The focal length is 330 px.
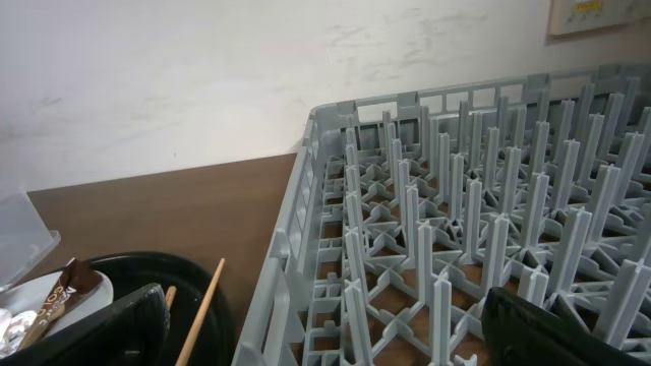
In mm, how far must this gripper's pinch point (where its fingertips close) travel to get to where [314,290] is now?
220

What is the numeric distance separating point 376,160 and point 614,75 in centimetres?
38.4

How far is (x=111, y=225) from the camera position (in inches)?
20.24

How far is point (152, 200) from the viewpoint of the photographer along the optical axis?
0.566 metres

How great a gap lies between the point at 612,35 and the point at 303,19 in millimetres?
514

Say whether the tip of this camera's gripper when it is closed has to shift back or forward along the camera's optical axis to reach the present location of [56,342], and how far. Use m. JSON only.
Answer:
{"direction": "back", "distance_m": 0.034}

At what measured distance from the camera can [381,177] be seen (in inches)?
18.12

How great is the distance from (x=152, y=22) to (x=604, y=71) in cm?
73.0

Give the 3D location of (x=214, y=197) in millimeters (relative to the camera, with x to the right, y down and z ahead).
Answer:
(-177, 26, 539)

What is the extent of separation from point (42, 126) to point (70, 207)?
0.179 meters

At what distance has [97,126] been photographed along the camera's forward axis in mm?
629

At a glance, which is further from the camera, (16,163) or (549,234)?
(16,163)

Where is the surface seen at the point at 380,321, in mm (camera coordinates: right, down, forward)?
(49, 117, 274)

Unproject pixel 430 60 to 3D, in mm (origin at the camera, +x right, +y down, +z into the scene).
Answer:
(186, -209, 566)

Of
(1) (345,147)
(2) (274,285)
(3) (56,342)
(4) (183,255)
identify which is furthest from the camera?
(1) (345,147)

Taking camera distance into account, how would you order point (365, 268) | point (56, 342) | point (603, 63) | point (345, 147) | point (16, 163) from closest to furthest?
point (56, 342) < point (365, 268) < point (345, 147) < point (603, 63) < point (16, 163)

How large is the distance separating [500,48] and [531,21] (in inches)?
2.26

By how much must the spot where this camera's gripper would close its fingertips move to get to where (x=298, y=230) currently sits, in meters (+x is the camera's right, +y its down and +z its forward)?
(-0.019, 0.005, 0.175)

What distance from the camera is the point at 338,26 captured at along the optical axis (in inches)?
21.35

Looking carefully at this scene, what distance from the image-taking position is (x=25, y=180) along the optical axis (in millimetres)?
687

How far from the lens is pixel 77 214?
57.0 centimetres

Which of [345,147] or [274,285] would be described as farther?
[345,147]

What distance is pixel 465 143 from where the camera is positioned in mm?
467

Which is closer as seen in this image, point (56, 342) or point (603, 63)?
point (56, 342)

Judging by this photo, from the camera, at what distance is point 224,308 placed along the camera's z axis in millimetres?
306

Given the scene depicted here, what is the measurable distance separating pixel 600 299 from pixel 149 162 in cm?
71.1

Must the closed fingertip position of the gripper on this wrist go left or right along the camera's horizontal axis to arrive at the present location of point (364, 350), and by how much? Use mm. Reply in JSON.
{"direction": "right", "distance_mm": 30}
